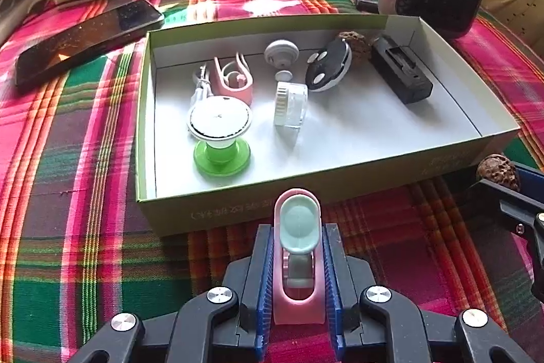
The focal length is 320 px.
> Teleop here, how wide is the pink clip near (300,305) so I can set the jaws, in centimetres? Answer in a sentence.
The real-world width of the pink clip near (300,305) is close to 1.7 cm.
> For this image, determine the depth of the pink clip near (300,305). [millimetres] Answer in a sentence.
The estimated depth of the pink clip near (300,305) from the camera is 94 mm.
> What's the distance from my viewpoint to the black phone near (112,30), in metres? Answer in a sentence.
Looking through the camera, the black phone near (112,30) is about 0.249 m away.
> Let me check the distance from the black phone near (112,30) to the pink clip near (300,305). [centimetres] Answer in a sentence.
The direct distance between the black phone near (112,30) and the pink clip near (300,305) works out to 28.9 cm.
